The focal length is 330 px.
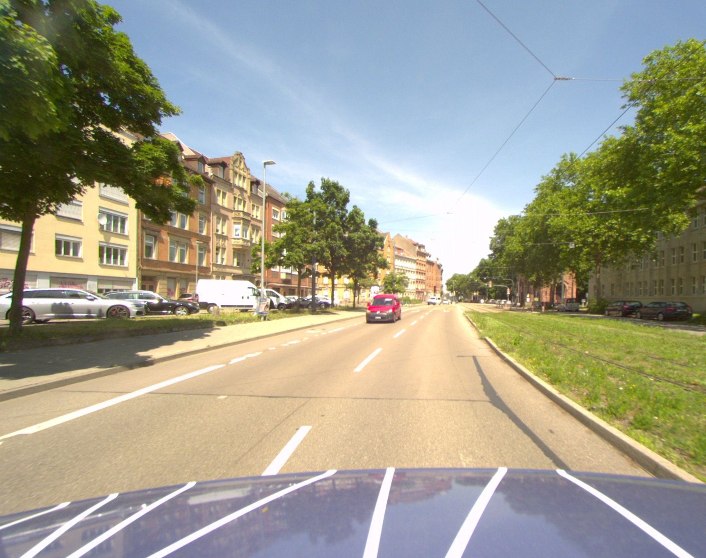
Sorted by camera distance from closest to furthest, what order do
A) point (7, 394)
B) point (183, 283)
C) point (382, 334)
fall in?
point (7, 394)
point (382, 334)
point (183, 283)

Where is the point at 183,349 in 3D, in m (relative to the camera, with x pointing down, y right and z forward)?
(2.16, -5.02, 10.58)

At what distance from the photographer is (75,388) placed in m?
6.73

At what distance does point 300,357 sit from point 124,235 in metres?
28.5

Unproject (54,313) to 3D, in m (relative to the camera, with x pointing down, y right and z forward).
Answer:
(1.45, -11.68, 14.64)

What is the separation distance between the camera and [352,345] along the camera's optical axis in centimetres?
1141

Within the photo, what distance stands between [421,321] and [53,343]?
16802mm

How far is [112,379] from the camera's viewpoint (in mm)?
7494

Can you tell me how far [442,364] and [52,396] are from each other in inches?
299

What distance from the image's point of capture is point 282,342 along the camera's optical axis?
12.9 metres

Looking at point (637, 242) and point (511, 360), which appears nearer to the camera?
point (511, 360)

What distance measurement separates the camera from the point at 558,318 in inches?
800

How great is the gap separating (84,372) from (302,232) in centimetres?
1640

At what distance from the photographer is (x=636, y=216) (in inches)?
669

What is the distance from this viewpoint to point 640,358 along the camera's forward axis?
23.6 feet

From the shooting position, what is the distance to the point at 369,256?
36144mm

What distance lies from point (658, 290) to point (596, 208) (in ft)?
55.7

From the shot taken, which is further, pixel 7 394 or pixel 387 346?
pixel 387 346

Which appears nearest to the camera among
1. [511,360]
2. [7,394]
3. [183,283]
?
[7,394]

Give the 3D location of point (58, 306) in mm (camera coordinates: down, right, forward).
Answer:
(1160, -11589, 14720)

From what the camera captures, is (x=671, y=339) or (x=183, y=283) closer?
(x=671, y=339)

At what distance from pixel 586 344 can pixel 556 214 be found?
2683 centimetres

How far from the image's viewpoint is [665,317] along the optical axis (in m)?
20.4
